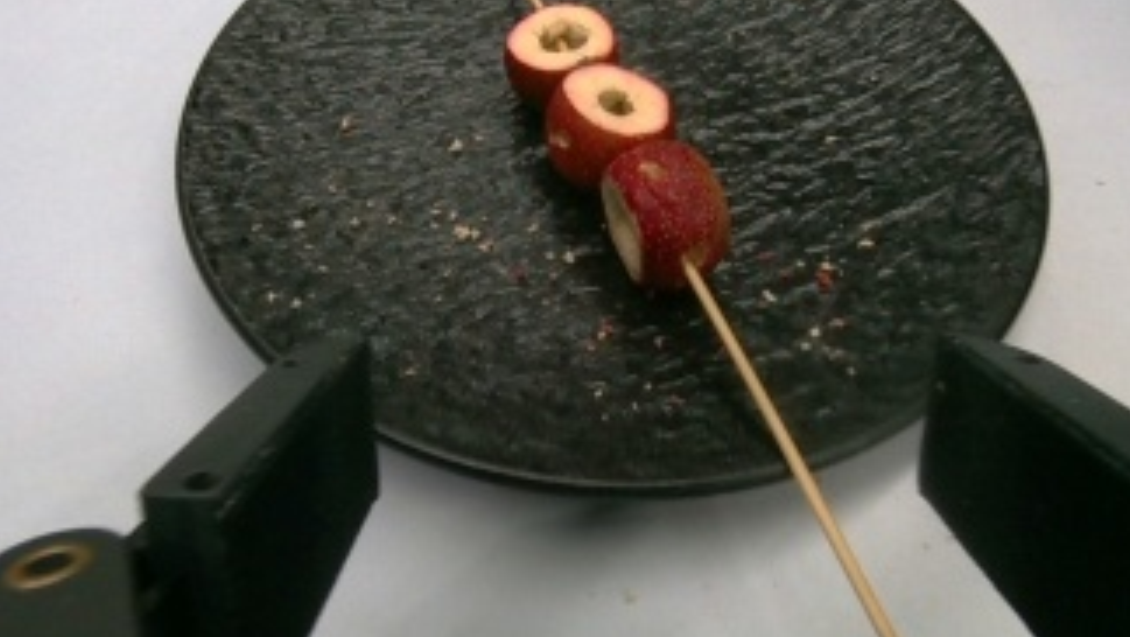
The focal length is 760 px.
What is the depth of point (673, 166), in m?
0.16
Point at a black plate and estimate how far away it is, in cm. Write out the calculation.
Pixel: (351, 180)
Edges: (180, 204), (1047, 204)
Span in pixels = 1047 - 180 = 867 px
Real span ≈ 19.5 cm
Depth = focal length · real span / span in pixels = 760 · 19.5 / 867 = 17.1 cm
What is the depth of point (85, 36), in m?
0.23
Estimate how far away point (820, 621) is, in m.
0.15
